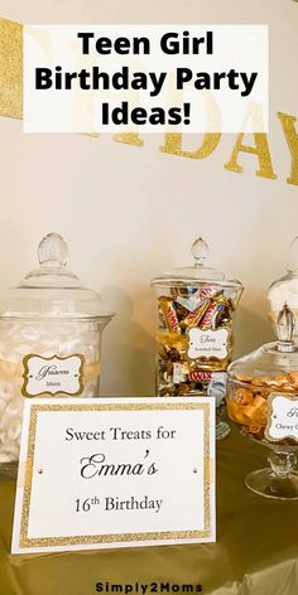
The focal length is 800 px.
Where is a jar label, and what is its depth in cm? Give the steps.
Pixel: (53, 376)
Edge pixels: (23, 377), (82, 373)
Span in pixels = sqrt((82 - 23)^2 + (377 - 373)^2) = 59 px
Actual span ≈ 6.0 cm
Distance = focal length * actual span / span in pixels = 800 * 6.0 / 59 = 81.4 cm
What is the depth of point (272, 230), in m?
1.278
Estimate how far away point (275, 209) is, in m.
1.278
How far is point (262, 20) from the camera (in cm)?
124.6
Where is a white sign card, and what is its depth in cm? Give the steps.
Pixel: (115, 473)
Edge pixels: (17, 488), (214, 458)
Span in pixels = sqrt((214 - 17)^2 + (488 - 458)^2) = 199 px
Actual span ≈ 17.8 cm
Distance = focal length * actual span / span in pixels = 800 * 17.8 / 199 = 71.6 cm
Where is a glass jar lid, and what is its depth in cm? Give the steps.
Pixel: (196, 271)
Edge pixels: (152, 280), (239, 281)
Span in pixels = sqrt((239 - 152)^2 + (281 - 280)^2) = 87 px
Actual span ≈ 10.7 cm
Distance = focal length * actual span / span in pixels = 800 * 10.7 / 87 = 98.4 cm
